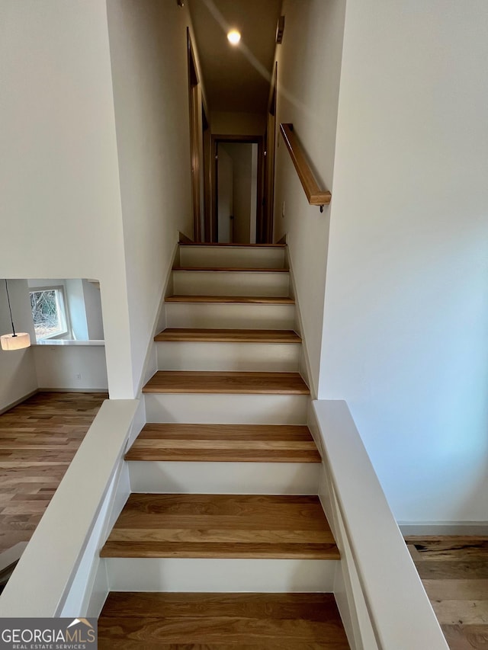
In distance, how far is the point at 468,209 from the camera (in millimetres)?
1311

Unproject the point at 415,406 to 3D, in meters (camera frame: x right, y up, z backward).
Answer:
(0.82, -0.39, -1.47)

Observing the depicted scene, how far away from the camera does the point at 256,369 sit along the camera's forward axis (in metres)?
1.84

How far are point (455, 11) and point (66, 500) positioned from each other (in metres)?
2.26

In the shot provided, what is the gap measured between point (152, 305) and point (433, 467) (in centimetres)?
171

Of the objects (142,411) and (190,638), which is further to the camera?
(142,411)

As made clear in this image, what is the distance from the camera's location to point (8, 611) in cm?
79

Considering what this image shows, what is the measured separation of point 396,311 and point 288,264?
1.18 meters

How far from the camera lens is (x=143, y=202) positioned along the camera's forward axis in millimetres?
1624

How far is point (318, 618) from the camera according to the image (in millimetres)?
1081

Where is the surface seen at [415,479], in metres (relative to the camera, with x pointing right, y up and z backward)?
(0.86, -0.78, -1.55)

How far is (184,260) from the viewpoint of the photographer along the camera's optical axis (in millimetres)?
2609

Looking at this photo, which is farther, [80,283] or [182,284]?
[80,283]

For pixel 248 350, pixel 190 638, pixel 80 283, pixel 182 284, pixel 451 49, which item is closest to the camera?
pixel 190 638

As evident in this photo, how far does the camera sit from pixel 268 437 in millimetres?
1487

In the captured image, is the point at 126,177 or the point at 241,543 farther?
the point at 126,177

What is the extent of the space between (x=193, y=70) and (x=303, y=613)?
14.4ft

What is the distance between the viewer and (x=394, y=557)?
916 millimetres

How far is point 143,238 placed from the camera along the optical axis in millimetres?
1623

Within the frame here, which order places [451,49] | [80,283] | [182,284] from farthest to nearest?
[80,283] > [182,284] > [451,49]

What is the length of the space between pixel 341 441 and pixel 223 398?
0.60 metres

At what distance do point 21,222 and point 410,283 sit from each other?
5.57 ft

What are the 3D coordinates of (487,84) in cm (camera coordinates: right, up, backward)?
(95, 94, -121)
